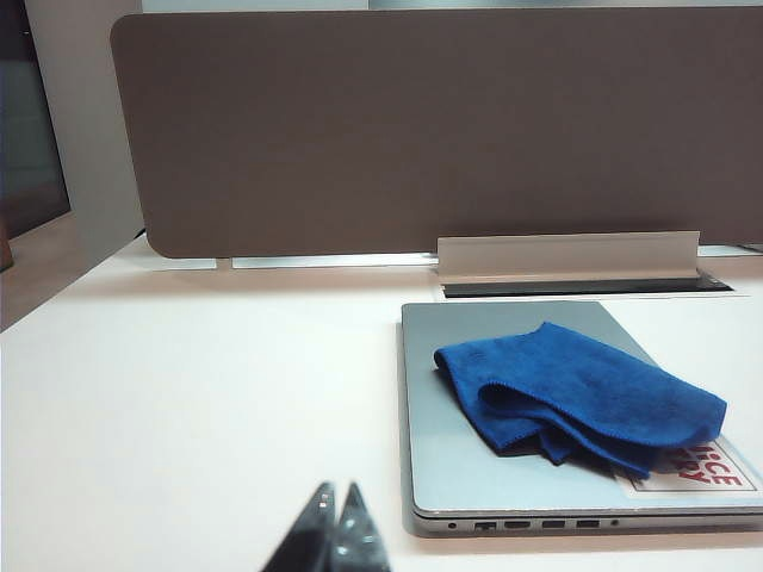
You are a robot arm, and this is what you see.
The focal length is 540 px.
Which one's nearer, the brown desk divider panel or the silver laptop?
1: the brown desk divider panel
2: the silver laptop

2

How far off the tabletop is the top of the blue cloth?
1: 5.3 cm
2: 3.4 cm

1

